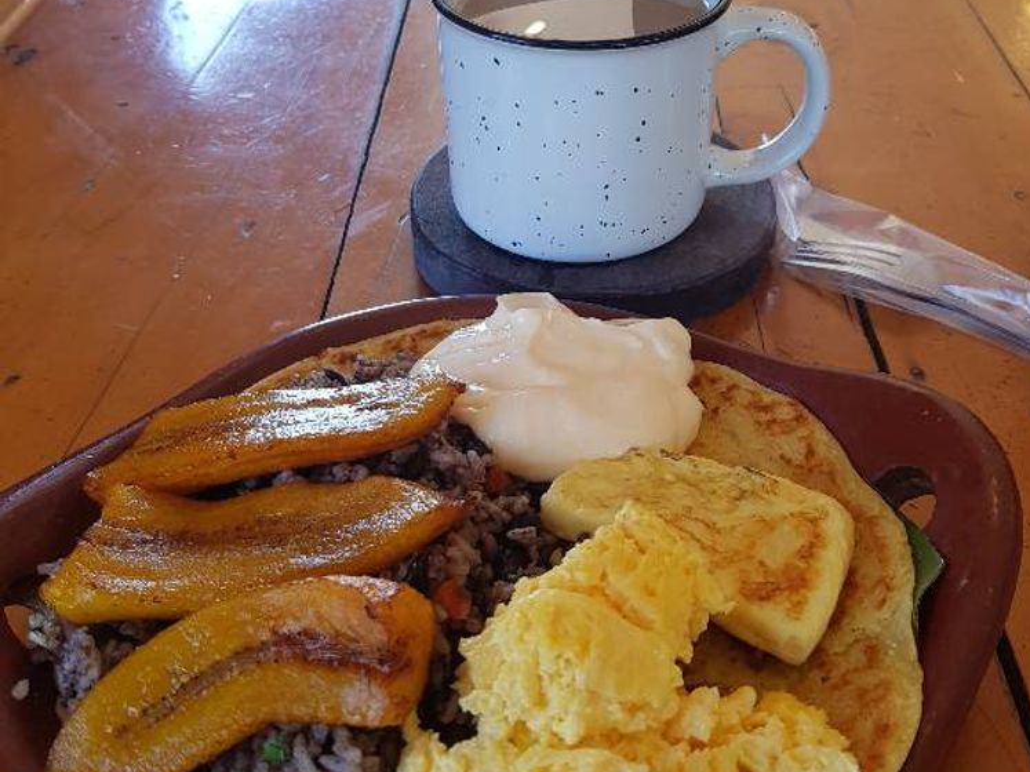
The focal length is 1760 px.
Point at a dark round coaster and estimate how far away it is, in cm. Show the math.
Location: (619, 283)
Edge pixels: (415, 248), (765, 261)
Span in the image = √((765 − 415)² + (261 − 248)²) = 350 px
True span ≈ 11.5 cm
Distance = focal length × true span / span in the image = 1760 × 11.5 / 350 = 57.8 cm
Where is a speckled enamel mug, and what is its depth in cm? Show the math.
Location: (600, 106)
Edge pixels: (448, 122), (827, 84)
Span in the image = √((827 − 448)² + (122 − 84)²) = 381 px
True span ≈ 12.0 cm
Distance = focal length × true span / span in the image = 1760 × 12.0 / 381 = 55.4 cm
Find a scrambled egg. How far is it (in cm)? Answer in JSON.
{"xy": [599, 753], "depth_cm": 38.6}
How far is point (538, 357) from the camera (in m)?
0.48
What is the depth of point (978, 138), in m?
0.70
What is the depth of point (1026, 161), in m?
0.69
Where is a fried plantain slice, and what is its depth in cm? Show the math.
Location: (239, 545)
Edge pixels: (40, 587), (463, 505)
Span in the image = √((463 − 40)² + (587 − 505)²) = 431 px
True span ≈ 10.4 cm
Distance = focal length × true span / span in the image = 1760 × 10.4 / 431 = 42.5 cm
